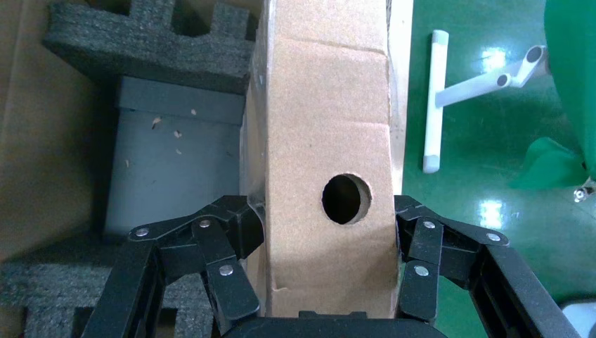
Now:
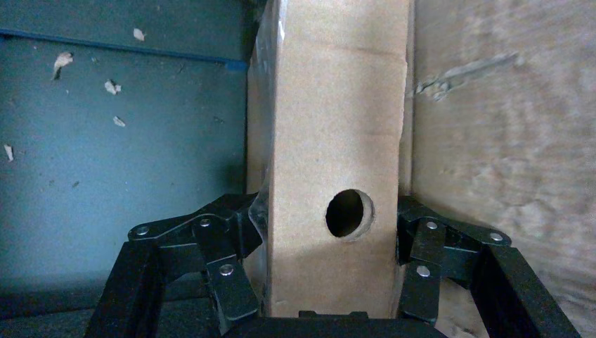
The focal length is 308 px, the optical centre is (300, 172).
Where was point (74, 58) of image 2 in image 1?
[161, 119]
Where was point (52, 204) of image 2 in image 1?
[141, 190]
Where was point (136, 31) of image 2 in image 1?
[192, 110]
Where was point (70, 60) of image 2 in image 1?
[160, 120]
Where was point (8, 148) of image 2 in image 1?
[127, 160]
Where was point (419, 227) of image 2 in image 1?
on the gripper
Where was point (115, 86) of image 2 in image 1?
[179, 133]
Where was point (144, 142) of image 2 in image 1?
[189, 163]
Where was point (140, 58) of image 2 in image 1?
[193, 120]
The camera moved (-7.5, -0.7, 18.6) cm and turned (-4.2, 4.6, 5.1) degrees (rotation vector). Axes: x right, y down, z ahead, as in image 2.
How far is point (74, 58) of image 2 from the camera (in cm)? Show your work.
Same point in image 1: (161, 119)
Lens distortion: small
With the camera's turn undone = (161, 119) rotated by (4.2, -4.6, -5.1) degrees = (122, 107)
Shift in y = 107 - 58 = 49 px
Pixels from centre = 107 - 172 = -65 px
Depth = (focal length · move down - pixels from centre · move ahead) / shift = (308 · (-0.7) - (-65) · 18.6) / 49 = (-215.6 - (-1209)) / 49 = 993.4 / 49 = 20.3 cm
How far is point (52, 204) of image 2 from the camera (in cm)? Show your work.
Same point in image 1: (141, 190)
Lens distortion: small
With the camera's turn undone = (141, 190) rotated by (4.2, -4.6, -5.1) degrees = (110, 184)
Shift in x = 110 - 52 = 58 px
Pixels from centre = 110 - 300 = -190 px
Depth = (focal length · move right - pixels from centre · move ahead) / shift = (308 · (-7.5) - (-190) · 18.6) / 58 = (-2310 - (-3534)) / 58 = 1224 / 58 = 21.1 cm
